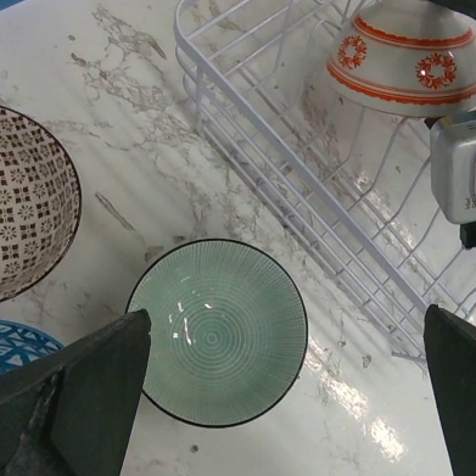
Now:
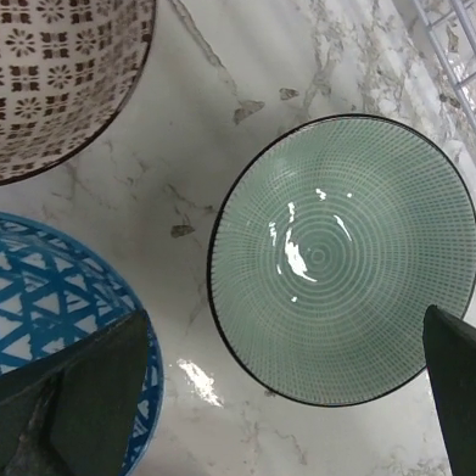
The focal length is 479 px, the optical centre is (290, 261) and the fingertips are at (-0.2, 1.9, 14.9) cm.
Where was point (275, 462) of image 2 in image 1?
out of view
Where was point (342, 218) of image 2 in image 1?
[223, 310]
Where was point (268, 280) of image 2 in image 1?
[177, 357]
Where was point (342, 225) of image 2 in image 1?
[224, 315]
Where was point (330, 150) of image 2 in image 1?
[200, 262]
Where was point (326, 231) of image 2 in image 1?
[216, 321]
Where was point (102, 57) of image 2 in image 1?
[43, 223]
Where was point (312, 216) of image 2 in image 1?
[203, 311]
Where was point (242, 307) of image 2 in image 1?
[163, 378]
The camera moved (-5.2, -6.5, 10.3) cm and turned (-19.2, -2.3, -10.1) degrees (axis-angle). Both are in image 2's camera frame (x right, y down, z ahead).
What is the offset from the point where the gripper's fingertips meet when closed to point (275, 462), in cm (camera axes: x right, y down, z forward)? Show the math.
Match in image 1: out of view, so can't triangulate
Depth: about 25.3 cm
Right of the camera = (x - centre x) * depth / focal length = (275 - 290) * 25.3 / 479 = -0.8 cm
Down from the camera = (y - centre y) * depth / focal length = (462 - 261) * 25.3 / 479 = 10.6 cm
Offset = (right, down, depth) - fingertips = (-0.8, 10.6, 25.3) - (-0.2, 1.9, 14.9) = (-0.6, 8.7, 10.4) cm
Between the fingers? no
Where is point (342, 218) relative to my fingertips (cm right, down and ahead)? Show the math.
Match in image 1: (223, 310)
Lens distortion: small
With the camera's turn undone = (223, 310) rotated by (19.2, 2.3, 10.1) degrees = (248, 137)
Parallax in x = 248 - 342 = -94 px
Pixels from centre = 248 - 290 = -42 px
Depth = (focal length * move right - pixels from centre * move ahead) / parallax = (479 * (-5.2) - (-42) * 10.3) / (-94) = (-2490.8 - (-432.6)) / (-94) = -2058.2 / (-94) = 21.9 cm
Right of the camera = (x - centre x) * depth / focal length = (342 - 290) * 21.9 / 479 = 2.4 cm
Down from the camera = (y - centre y) * depth / focal length = (218 - 261) * 21.9 / 479 = -2.0 cm
Offset = (right, down, depth) - fingertips = (2.4, -2.0, 21.9) - (-0.2, 1.9, 14.9) = (2.6, -3.9, 7.0) cm
Between the fingers? no
